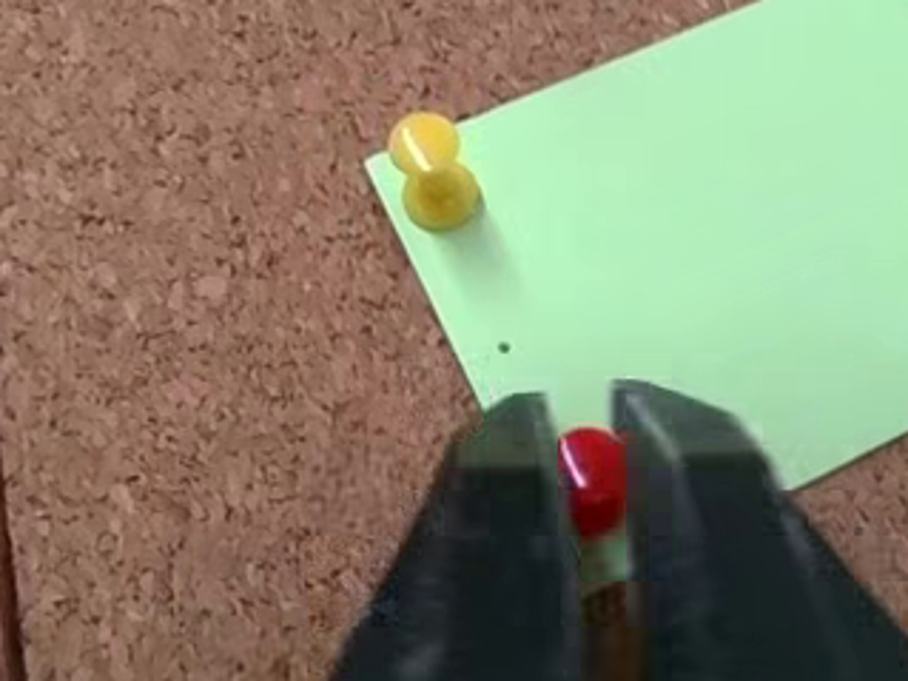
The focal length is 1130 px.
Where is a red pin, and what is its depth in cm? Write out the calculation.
Location: (587, 471)
Opposite edges: (593, 428), (593, 539)
Span in the image = 539 - 428 = 111 px
True span: about 1.0 cm
Depth = focal length * true span / span in the image = 1130 * 1.0 / 111 = 10.2 cm
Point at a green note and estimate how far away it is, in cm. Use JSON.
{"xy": [792, 226], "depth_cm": 11.9}
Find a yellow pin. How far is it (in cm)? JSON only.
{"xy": [425, 160], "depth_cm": 10.6}
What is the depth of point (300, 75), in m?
0.127
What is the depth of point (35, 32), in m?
0.129
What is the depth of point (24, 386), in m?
0.112
